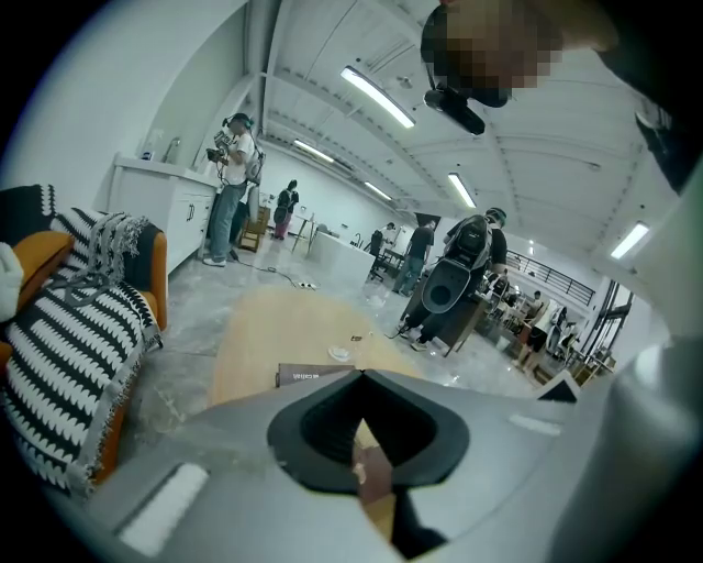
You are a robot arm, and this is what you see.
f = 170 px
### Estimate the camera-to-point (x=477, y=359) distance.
1.88 metres

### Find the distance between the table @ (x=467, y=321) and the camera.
1.49 metres

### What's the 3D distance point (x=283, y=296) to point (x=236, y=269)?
1.37 metres

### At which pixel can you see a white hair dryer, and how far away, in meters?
white hair dryer not visible

